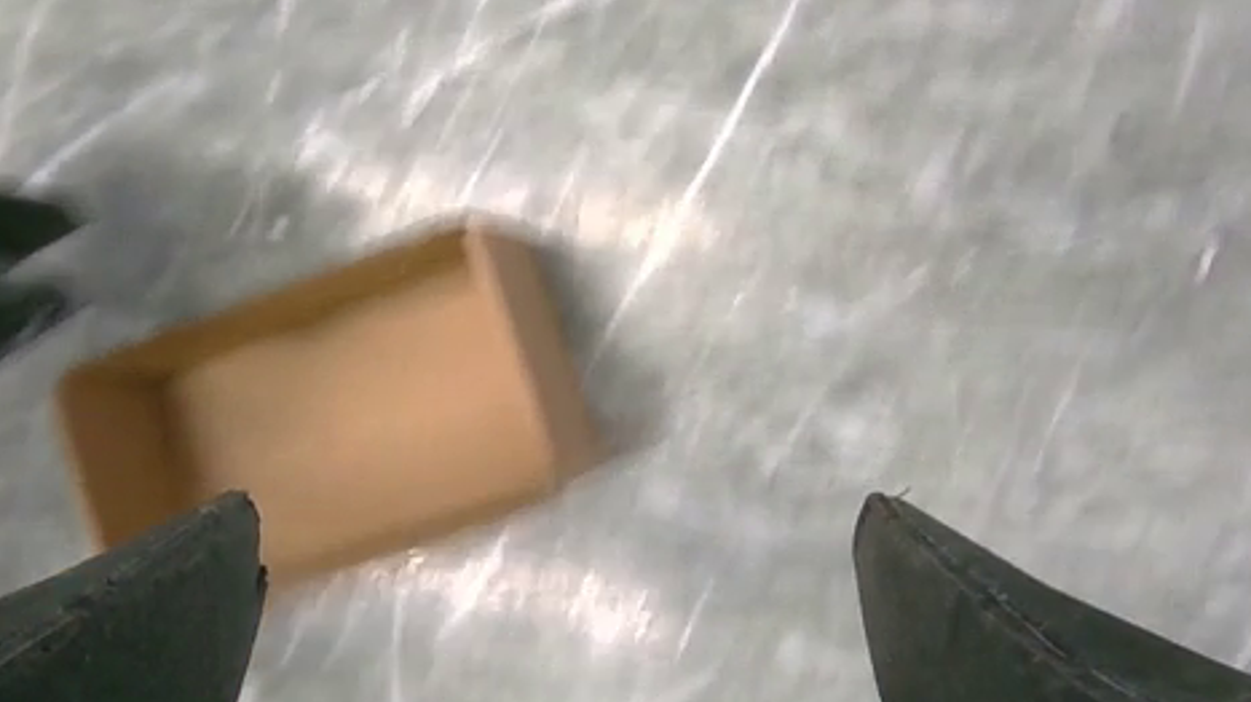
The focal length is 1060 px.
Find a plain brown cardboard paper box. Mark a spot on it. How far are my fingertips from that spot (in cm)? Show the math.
Where the fingertips would meet: pixel (555, 521), depth: about 14.9 cm
Plain brown cardboard paper box: pixel (392, 403), depth: about 40.5 cm
Ahead = object depth - fingertip depth = 40.5 - 14.9 = 25.6 cm
Right of the fingertips: about -7.2 cm
Down from the fingertips: about -1.4 cm
Total distance = sqrt(ahead^2 + right^2 + down^2) = sqrt(25.6^2 + (-7.2)^2 + (-1.4)^2) = 26.6 cm
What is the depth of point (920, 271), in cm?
34.7
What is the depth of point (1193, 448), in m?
0.33
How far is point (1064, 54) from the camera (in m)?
0.33
